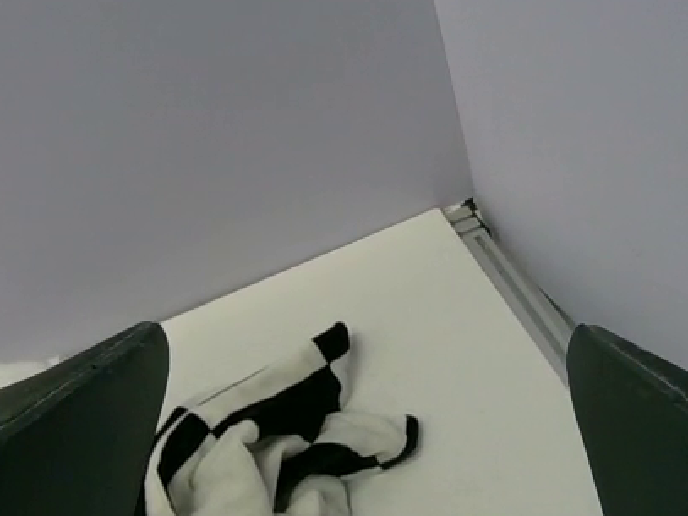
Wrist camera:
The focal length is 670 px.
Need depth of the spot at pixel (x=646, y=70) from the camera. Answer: 43.2 cm.
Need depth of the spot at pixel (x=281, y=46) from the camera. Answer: 74.6 cm.
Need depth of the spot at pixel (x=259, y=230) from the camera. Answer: 88.9 cm.
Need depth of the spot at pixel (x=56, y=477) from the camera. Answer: 10.1 cm.
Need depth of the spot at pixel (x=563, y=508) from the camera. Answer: 57.9 cm.
